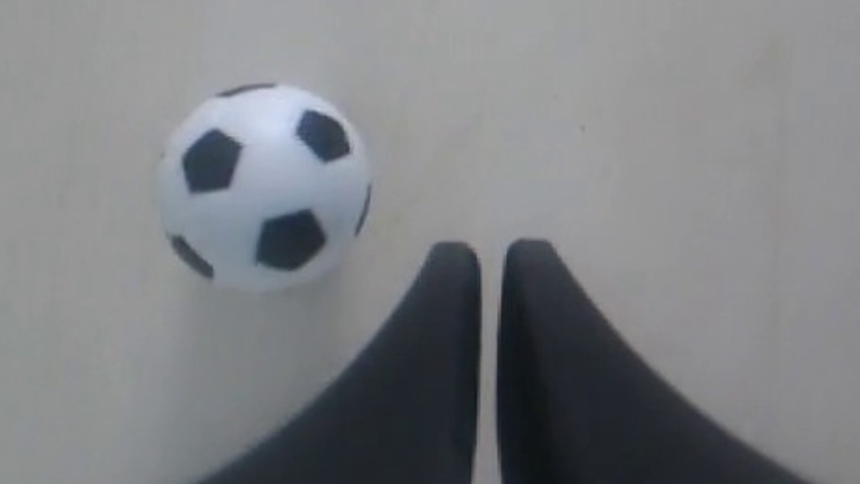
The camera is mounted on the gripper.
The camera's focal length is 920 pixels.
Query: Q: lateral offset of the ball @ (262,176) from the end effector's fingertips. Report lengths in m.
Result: left 0.037 m
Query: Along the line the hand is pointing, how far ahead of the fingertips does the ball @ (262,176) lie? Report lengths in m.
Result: approx. 0.026 m
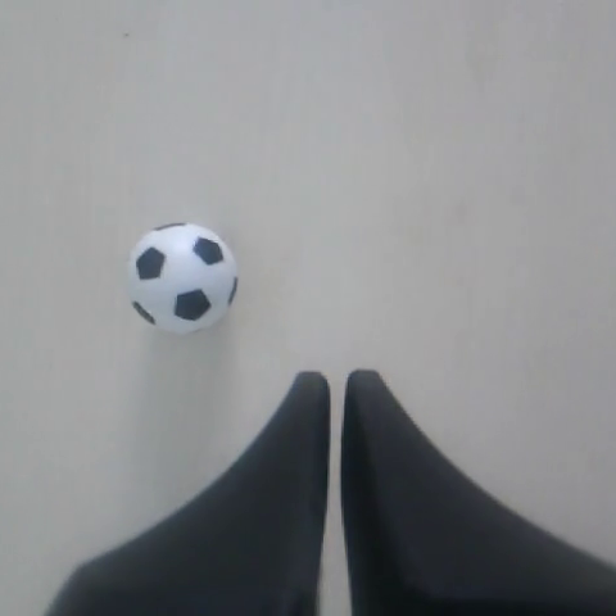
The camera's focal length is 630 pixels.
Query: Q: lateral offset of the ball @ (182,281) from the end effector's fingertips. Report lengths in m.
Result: left 0.047 m
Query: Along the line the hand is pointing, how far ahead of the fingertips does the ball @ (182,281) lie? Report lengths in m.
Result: approx. 0.072 m
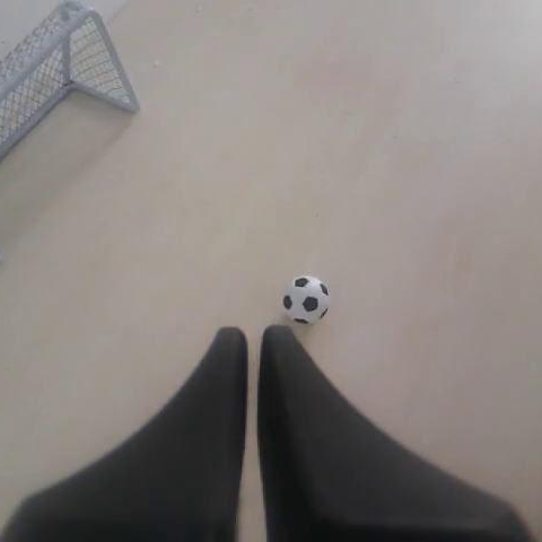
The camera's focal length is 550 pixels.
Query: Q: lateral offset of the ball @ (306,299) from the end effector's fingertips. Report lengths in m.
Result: right 0.035 m
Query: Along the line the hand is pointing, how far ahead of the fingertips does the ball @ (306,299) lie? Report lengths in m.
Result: approx. 0.252 m
